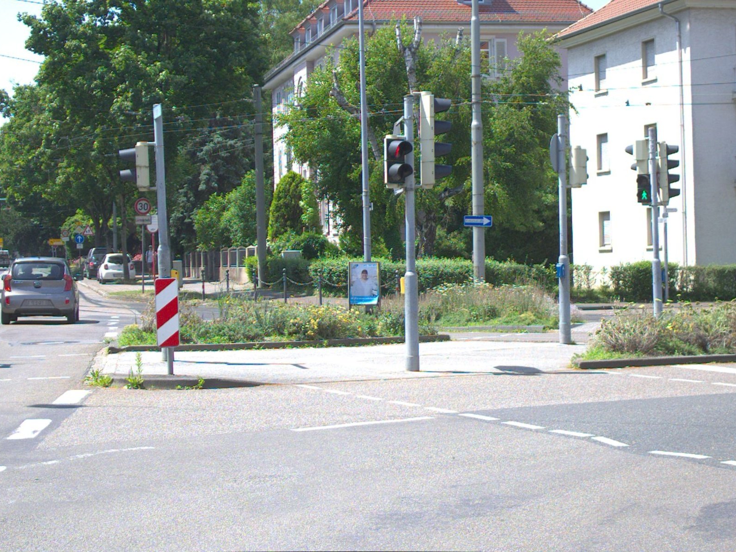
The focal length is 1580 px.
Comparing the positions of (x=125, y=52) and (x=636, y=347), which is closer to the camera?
(x=636, y=347)

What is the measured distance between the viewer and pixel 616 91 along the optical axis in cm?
5855

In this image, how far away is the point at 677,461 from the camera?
11.2m

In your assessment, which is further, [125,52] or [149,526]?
[125,52]

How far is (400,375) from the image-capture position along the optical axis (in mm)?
18531

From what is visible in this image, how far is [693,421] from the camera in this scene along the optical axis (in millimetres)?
13690

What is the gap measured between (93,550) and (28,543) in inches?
18.2

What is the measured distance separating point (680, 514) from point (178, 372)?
35.2 ft

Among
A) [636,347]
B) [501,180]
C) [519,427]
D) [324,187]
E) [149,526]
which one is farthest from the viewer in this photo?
[324,187]

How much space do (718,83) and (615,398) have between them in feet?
125

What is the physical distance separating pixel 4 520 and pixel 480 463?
3.62 m

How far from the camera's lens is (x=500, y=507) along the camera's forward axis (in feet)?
30.6

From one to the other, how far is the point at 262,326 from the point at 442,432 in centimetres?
1090

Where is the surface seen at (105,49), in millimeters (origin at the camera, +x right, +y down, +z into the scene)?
(-8894, -7622, 53201)

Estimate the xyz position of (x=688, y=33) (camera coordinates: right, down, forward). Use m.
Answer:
(10.75, -8.09, 53.05)

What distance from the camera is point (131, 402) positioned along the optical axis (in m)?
15.4

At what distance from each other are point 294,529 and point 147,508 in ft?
3.70

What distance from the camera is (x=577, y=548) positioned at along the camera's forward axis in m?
8.04

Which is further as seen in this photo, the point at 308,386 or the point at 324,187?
the point at 324,187

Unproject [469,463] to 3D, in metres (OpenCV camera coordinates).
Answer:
(0.72, 1.32, 11.16)

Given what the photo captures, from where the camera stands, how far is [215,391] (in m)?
17.0

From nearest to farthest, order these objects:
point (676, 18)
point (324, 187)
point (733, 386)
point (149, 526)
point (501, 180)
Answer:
1. point (149, 526)
2. point (733, 386)
3. point (501, 180)
4. point (676, 18)
5. point (324, 187)

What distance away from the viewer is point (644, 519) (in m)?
8.85
